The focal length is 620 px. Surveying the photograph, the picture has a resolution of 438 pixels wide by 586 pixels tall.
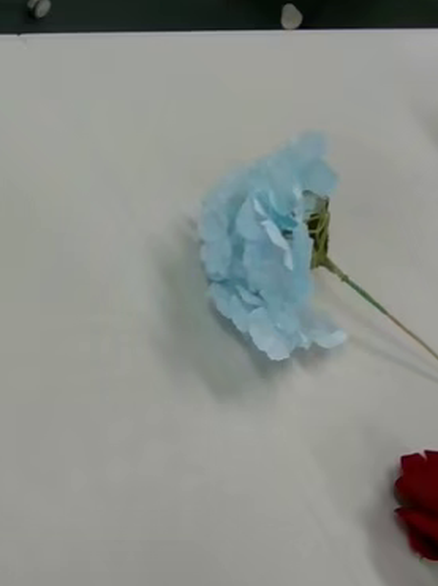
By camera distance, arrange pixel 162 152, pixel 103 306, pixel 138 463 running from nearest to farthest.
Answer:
pixel 138 463 → pixel 103 306 → pixel 162 152

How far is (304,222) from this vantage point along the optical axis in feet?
1.32

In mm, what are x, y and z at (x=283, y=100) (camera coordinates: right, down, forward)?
(64, -192, 631)

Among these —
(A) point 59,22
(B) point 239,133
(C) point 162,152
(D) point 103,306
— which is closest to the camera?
(D) point 103,306

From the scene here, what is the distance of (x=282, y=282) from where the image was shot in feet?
1.27

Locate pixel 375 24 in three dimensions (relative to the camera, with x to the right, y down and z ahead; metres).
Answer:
(0.656, -1.133, 2.692)

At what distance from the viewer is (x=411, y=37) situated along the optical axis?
85.8 centimetres

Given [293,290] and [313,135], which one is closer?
[293,290]

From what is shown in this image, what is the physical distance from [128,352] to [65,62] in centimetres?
27.2

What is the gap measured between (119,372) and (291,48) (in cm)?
47.1

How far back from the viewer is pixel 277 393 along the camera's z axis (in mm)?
426

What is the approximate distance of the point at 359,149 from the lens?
2.115ft

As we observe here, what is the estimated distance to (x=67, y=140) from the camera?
0.47 meters

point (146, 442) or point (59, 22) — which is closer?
point (146, 442)

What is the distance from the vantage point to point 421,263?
0.58m

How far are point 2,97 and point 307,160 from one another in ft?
0.77

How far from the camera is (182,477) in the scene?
36.0 cm

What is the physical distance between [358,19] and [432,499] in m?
2.62

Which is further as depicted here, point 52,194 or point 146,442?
point 52,194

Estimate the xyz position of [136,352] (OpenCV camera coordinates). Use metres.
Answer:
(-0.053, 0.038, 0.393)

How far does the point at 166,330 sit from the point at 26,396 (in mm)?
108

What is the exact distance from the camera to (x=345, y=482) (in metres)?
0.41

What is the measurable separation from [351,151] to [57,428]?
1.408ft
